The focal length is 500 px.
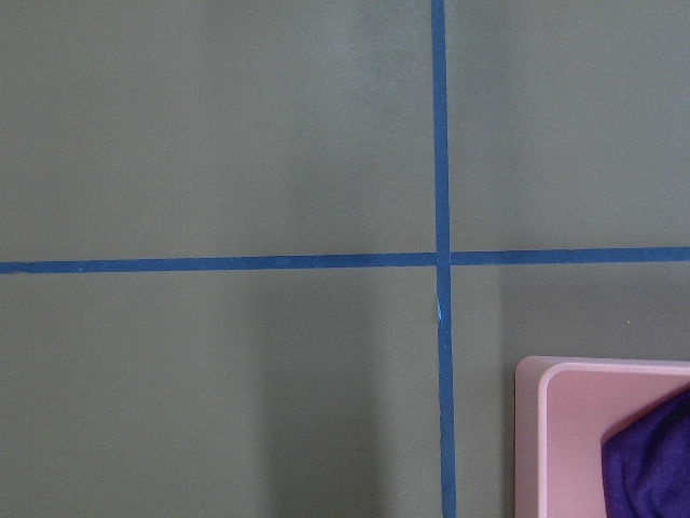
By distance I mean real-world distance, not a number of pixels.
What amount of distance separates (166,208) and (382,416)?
233 mm

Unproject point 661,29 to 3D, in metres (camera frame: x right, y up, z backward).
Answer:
(0.229, 0.166, -0.361)

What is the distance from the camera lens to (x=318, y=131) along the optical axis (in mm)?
388

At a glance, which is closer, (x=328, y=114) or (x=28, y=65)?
(x=328, y=114)

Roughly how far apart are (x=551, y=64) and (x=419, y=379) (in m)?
0.253

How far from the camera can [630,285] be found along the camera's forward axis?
1.158ft

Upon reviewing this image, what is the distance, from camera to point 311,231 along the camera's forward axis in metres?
0.384

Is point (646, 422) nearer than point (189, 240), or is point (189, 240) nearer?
point (646, 422)

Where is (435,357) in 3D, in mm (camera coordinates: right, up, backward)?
(65, -74, -367)

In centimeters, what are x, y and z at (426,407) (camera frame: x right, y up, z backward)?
(5.9, -11.0, -36.5)

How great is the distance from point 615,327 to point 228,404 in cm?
29.0

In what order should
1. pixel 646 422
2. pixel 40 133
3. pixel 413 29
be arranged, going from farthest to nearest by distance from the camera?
1. pixel 40 133
2. pixel 413 29
3. pixel 646 422

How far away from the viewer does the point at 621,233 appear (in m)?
0.356

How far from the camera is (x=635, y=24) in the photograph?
363 millimetres

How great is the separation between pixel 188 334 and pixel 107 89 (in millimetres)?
214

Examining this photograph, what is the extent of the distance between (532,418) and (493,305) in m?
0.097

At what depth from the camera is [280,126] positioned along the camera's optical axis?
392 mm

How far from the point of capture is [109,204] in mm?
406

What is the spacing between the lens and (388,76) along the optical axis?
0.384m

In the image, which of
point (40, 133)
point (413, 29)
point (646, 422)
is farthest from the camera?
point (40, 133)

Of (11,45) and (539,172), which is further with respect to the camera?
(11,45)

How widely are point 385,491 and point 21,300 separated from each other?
331 millimetres

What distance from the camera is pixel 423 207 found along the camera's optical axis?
1.229 ft
